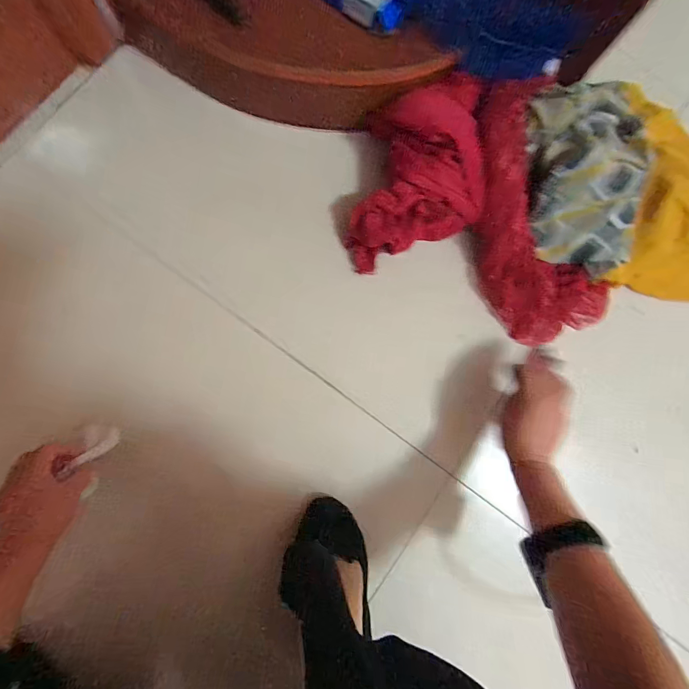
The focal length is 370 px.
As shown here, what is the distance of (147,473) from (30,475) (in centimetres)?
13.5

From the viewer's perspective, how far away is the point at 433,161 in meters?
0.503

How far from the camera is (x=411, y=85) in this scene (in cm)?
52.5

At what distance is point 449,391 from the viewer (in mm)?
572

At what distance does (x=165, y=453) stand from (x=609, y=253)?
705mm

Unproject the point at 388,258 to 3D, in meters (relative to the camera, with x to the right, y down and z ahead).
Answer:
(0.074, -0.144, 0.619)

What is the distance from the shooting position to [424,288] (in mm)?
603

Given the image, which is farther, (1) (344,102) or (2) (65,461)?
(1) (344,102)

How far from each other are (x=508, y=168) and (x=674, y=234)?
307 mm

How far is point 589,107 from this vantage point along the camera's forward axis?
20.96 inches

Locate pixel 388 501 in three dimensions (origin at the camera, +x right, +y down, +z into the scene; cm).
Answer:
(6.7, 23.8, 56.0)

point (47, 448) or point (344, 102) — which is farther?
point (344, 102)

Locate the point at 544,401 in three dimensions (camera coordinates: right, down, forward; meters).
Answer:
(0.254, 0.072, 0.467)

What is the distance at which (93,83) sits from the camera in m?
0.582

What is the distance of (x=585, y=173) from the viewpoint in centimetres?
53.4

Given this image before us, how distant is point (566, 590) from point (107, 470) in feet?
1.762

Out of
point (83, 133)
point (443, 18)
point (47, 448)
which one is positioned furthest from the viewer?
point (83, 133)

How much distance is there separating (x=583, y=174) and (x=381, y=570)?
63.8cm

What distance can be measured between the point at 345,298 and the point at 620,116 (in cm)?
48.8

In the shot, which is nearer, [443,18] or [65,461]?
[65,461]

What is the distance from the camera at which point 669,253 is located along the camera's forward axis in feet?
1.970

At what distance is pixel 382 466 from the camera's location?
0.577 meters

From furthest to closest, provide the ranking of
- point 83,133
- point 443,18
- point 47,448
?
point 83,133 → point 443,18 → point 47,448
